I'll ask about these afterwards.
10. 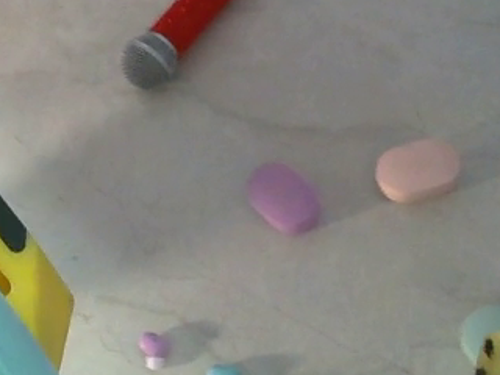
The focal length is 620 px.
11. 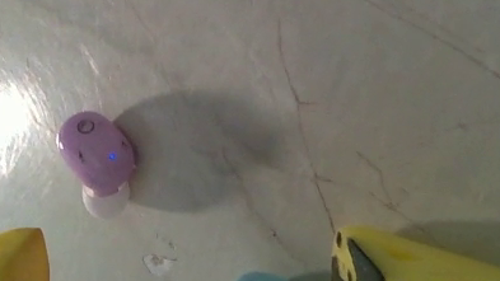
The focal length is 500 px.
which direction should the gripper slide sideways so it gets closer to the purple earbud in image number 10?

left

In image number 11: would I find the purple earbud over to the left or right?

left

